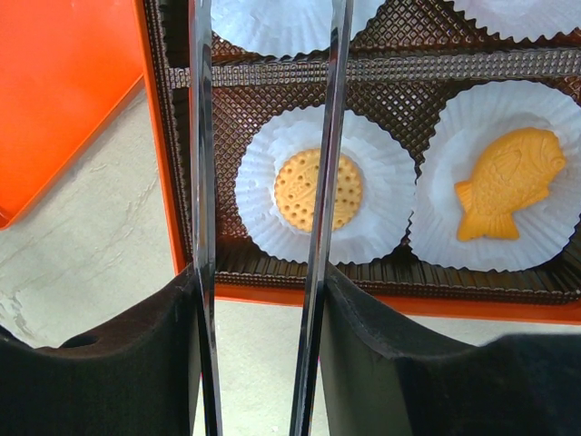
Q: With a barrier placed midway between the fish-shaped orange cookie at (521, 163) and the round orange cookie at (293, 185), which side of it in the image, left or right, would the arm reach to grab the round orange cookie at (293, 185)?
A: left
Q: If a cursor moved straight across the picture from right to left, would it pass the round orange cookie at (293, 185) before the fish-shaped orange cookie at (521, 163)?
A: no
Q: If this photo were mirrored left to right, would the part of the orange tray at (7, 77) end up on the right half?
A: yes
